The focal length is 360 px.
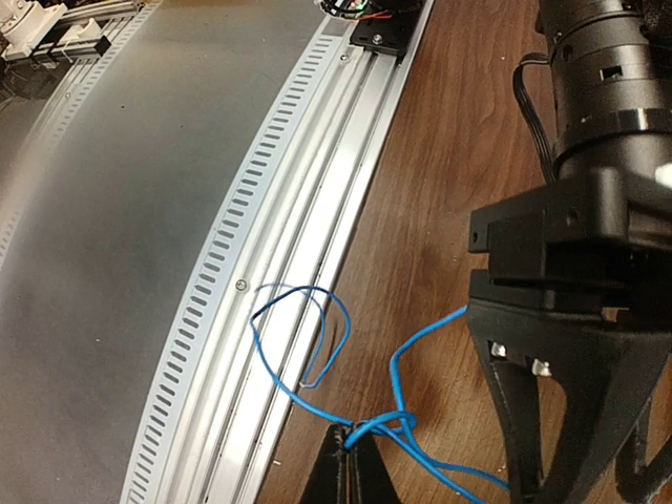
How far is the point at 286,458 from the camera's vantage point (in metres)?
0.26

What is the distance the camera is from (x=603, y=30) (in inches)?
2.68

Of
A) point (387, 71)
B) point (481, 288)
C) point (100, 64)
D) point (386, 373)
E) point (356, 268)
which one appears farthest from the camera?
point (100, 64)

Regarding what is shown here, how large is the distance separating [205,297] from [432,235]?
0.21 meters

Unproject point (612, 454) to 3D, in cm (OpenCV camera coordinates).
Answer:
(6.1, 4.6, 5.4)

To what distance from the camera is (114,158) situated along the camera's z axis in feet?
1.20

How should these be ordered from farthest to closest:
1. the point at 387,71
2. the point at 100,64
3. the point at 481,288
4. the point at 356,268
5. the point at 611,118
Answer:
the point at 100,64 → the point at 387,71 → the point at 356,268 → the point at 481,288 → the point at 611,118

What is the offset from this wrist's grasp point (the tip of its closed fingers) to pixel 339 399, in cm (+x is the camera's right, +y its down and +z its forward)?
(-0.3, 6.5, 17.6)

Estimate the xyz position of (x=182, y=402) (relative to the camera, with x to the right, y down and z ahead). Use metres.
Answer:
(-0.142, 0.136, 0.276)

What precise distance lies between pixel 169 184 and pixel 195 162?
3.7 centimetres

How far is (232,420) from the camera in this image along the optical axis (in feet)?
0.88

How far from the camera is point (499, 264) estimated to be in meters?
0.09

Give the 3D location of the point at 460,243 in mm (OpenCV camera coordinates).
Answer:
(103, -6, 296)

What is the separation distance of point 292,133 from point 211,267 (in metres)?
0.15

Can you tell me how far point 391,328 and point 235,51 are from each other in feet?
1.24

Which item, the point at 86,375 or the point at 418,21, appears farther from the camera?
the point at 418,21

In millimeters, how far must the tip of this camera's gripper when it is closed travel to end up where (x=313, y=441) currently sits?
197

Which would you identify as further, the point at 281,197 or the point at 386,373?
the point at 281,197

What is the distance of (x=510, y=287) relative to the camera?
84mm

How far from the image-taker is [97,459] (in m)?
0.26

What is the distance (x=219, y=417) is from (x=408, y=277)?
0.20 meters

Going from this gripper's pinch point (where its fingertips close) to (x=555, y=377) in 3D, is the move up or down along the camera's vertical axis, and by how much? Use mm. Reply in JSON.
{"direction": "up", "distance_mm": 26}

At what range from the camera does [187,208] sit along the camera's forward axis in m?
0.33

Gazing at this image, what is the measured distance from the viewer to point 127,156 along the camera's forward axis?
1.187ft

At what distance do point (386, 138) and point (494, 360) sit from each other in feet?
0.91

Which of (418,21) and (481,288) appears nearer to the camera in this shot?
(481,288)

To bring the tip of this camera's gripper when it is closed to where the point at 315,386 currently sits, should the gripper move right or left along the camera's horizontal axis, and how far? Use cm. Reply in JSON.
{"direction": "left", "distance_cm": 2.2}
